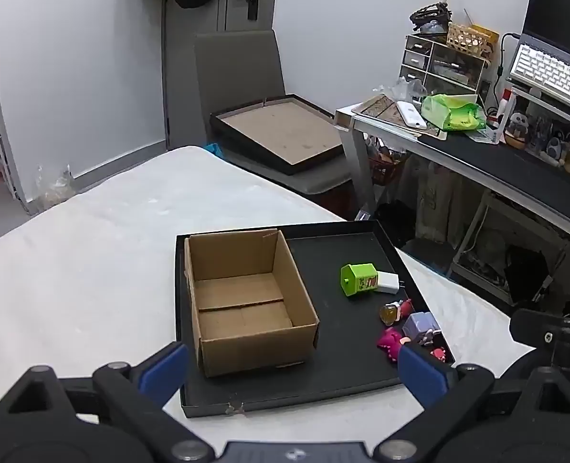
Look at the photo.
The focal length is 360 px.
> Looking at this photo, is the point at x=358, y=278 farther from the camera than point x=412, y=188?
No.
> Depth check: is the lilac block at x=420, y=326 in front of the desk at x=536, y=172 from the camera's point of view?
Yes.
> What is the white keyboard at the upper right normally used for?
Typing on a computer
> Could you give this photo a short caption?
Two robot grippers face a black tray holding an open box and a few small colorful items.
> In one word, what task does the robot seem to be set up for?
Packing
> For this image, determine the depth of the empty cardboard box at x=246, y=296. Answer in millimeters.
Approximately 539 millimetres.
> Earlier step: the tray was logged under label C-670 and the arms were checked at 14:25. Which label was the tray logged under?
C-670
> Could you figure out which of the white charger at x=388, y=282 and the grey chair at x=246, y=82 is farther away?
Farther: the grey chair
